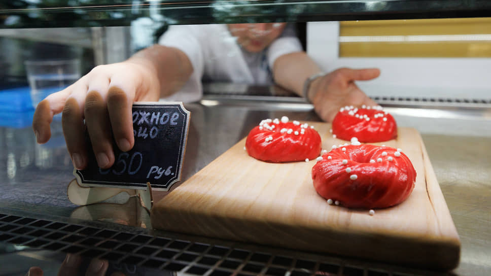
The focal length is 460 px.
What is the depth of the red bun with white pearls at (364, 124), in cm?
55.0
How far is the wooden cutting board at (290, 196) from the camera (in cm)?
33.2
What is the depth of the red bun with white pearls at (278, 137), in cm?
47.9
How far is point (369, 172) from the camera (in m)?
0.349
